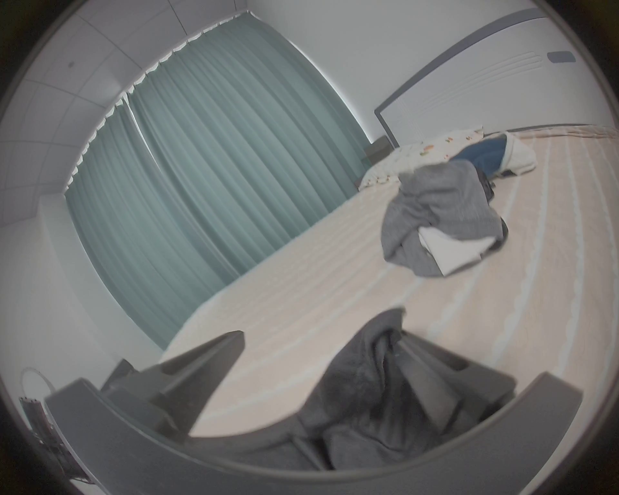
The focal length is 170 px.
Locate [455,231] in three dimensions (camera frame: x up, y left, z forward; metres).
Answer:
(0.022, -0.203, 0.184)

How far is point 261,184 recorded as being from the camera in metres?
1.291

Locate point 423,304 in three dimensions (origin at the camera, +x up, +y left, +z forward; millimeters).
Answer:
(-79, -160, 198)

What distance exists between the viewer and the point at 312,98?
46.44 inches

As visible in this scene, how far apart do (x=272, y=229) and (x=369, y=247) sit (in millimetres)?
1091

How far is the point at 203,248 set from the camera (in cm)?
134.2

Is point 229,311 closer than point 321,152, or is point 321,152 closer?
point 229,311

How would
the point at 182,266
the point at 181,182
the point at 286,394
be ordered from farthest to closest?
1. the point at 182,266
2. the point at 181,182
3. the point at 286,394

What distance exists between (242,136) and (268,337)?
146.1 cm

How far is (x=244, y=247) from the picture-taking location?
1.401 metres

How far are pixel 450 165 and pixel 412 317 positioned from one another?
27.9cm

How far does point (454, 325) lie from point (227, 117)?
1.747 meters

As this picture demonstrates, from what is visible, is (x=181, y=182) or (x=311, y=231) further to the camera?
(x=181, y=182)

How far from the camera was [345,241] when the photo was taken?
55.1 cm

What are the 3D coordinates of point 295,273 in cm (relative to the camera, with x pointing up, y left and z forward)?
(-9.0, 4.7, 58.8)

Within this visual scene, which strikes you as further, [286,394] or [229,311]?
[229,311]

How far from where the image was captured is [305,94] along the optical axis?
1.160 meters

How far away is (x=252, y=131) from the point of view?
3.827 feet

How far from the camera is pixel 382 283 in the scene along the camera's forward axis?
285 mm

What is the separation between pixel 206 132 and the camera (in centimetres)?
110.1

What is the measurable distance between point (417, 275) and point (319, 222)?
2.764 feet

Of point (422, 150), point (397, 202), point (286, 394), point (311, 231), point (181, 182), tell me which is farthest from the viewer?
point (181, 182)

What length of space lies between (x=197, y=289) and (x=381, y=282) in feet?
5.629
